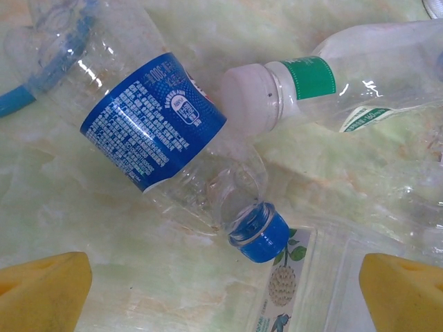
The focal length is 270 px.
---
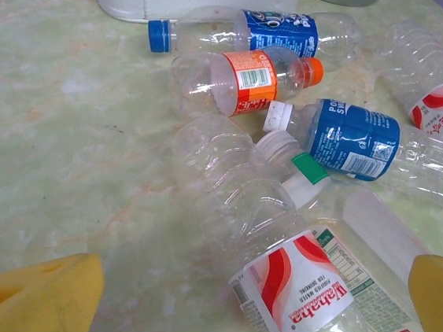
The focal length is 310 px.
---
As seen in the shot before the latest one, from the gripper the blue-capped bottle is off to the left.
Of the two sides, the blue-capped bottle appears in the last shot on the right.
